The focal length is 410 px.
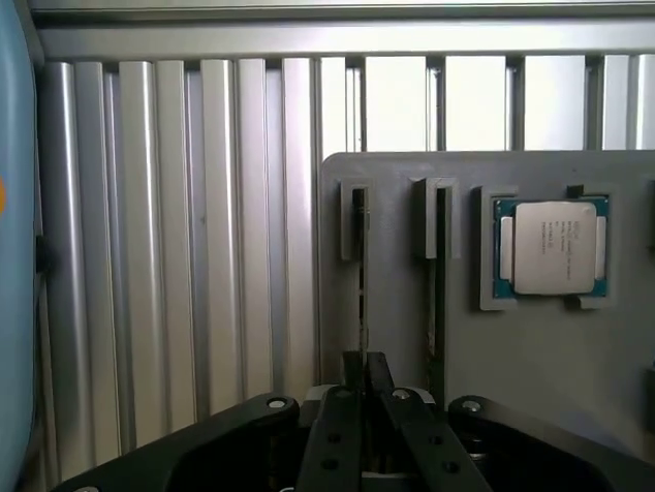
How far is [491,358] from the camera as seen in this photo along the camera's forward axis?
0.198 m

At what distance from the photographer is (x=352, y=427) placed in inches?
3.60

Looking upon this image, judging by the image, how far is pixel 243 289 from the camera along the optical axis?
207 mm

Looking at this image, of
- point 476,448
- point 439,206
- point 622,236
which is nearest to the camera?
point 476,448

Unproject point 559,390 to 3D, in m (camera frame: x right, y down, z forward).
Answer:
(0.115, 0.072, 0.199)

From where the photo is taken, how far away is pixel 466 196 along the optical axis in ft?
0.641

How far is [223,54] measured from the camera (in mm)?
202

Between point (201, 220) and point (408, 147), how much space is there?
0.363ft

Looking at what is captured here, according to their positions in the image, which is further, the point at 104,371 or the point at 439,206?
the point at 104,371

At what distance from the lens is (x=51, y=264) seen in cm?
20.3

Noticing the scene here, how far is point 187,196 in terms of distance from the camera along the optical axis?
206mm

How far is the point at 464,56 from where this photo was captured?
0.203 meters

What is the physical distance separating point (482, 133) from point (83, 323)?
0.736 ft

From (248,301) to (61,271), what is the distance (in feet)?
0.316

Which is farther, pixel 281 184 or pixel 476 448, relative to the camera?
pixel 281 184

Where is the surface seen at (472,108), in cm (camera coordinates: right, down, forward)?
(7.2, -6.9, 20.3)

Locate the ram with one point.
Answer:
[362, 273]

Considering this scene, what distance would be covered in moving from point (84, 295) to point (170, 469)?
16.2 cm
